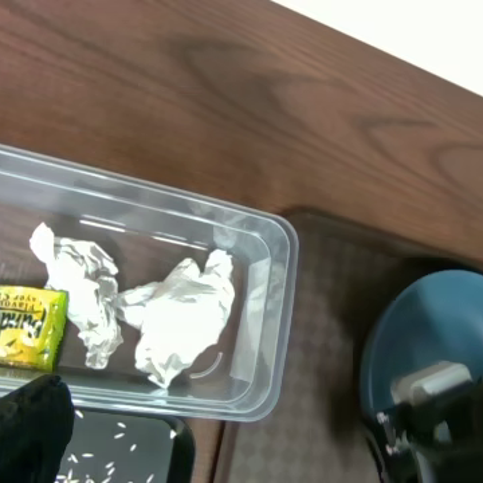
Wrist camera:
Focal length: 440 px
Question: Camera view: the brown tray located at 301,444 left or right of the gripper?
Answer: right

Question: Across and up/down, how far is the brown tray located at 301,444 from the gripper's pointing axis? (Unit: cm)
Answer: right by 2.6 cm, down by 24.1 cm

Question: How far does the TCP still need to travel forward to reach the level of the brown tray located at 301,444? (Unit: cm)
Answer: around 18.2 cm

